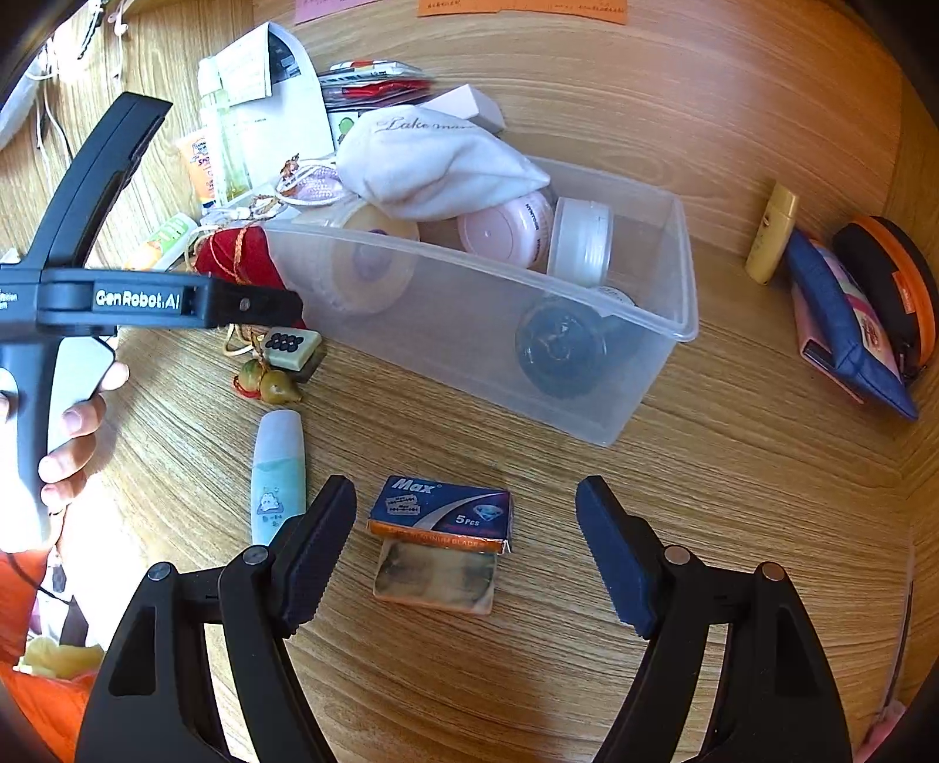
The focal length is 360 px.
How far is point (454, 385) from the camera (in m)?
0.17
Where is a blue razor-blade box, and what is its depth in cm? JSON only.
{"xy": [428, 512], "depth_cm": 11.9}
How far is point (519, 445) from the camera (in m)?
0.15
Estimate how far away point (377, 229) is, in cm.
16.6
